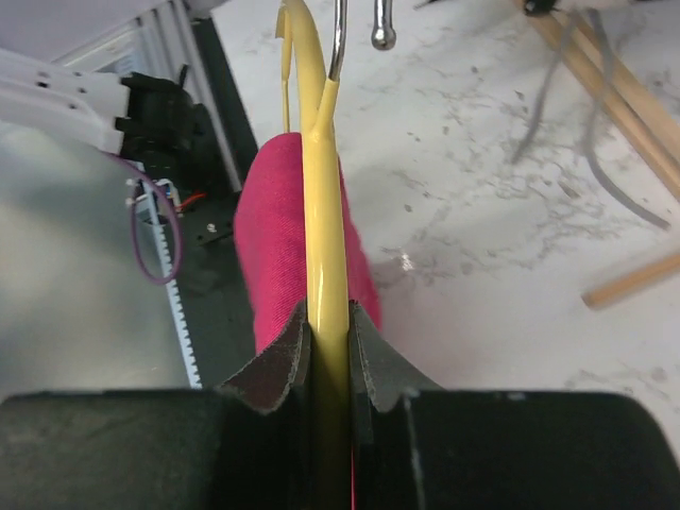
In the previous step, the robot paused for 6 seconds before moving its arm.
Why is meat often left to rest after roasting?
Resting lets the juices settle back through the meat so that fewer run out when it is cut.

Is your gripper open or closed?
closed on something

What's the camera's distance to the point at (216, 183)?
52.4 cm

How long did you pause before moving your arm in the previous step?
I paused for 6 seconds.

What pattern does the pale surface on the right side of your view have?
grey speckles, like marble

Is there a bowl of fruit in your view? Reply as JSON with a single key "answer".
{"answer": "no"}

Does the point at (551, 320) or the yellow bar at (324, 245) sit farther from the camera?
the point at (551, 320)

